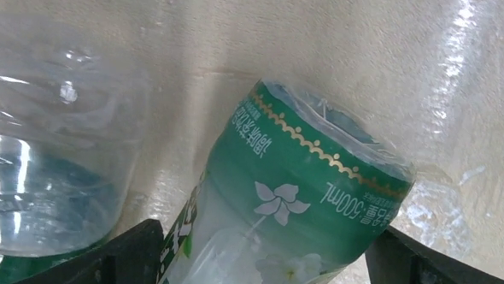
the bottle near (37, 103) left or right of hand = left
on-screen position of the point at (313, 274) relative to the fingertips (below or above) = below
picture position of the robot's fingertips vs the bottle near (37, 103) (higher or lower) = lower
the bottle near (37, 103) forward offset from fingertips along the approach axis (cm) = 4.9
